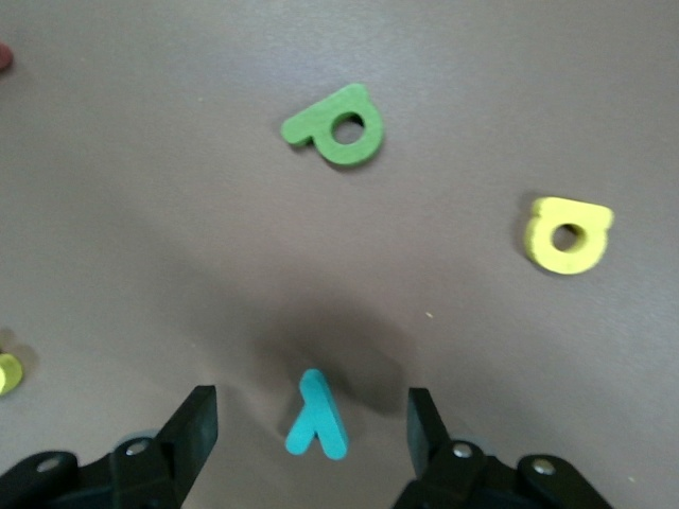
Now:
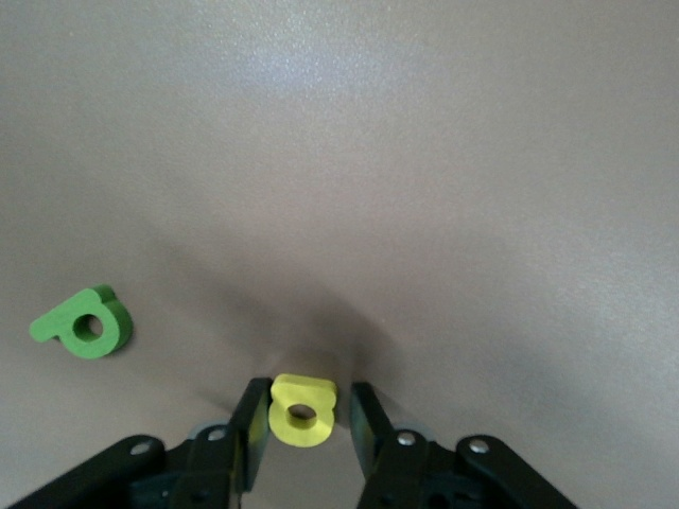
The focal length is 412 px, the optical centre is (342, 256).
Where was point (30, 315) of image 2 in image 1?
[269, 124]
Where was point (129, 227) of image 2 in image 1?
[395, 28]
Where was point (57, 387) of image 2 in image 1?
[286, 207]
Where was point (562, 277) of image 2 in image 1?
out of view
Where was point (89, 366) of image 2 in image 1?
[325, 184]
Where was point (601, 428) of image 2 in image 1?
out of view
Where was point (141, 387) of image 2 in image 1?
[380, 209]
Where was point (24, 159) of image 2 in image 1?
out of view
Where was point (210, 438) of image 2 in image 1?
on the gripper
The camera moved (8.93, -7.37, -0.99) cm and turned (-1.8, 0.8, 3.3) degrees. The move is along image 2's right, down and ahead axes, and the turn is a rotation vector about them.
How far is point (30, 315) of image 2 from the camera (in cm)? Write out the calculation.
Match in image 1: (269, 124)
Lens distortion: small
Without the rotation = (269, 124) rotated by (1.8, -0.8, -3.3) degrees = (254, 114)
Shift in x = 254 - 30 = 224 px
Pixels from centre = 254 - 342 = -88 px
Depth = (focal length * move right - pixels from centre * move ahead) / shift = (412 * 8.93 - (-88) * (-0.99)) / 224 = (3679.16 - 87.12) / 224 = 3592.04 / 224 = 16.0 cm
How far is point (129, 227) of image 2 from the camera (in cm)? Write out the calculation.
Match in image 1: (395, 28)
Lens distortion: small
Without the rotation = (395, 28) rotated by (1.8, -0.8, -3.3) degrees = (376, 9)
Shift in x = 376 - 129 = 247 px
Pixels from centre = 376 - 342 = 34 px
Depth = (focal length * move right - pixels from centre * move ahead) / shift = (412 * 8.93 - 34 * (-0.99)) / 247 = (3679.16 - (-33.66)) / 247 = 3712.82 / 247 = 15.0 cm
